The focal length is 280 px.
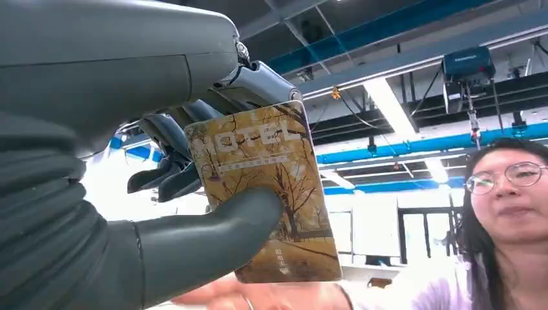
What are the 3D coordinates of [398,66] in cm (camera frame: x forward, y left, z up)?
(224.7, -97.9, 73.2)

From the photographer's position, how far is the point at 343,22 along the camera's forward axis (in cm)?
243.4

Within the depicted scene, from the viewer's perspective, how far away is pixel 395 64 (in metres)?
2.273

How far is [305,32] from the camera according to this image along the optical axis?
2557 mm

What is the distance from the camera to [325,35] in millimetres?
2584

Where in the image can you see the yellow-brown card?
(298, 185)

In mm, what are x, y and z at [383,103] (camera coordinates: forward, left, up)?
(2739, -1042, 531)

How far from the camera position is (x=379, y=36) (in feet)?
7.755

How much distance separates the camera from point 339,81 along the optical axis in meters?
2.549

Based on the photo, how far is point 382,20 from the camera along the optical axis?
238.3 cm

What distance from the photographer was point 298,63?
2.732 meters
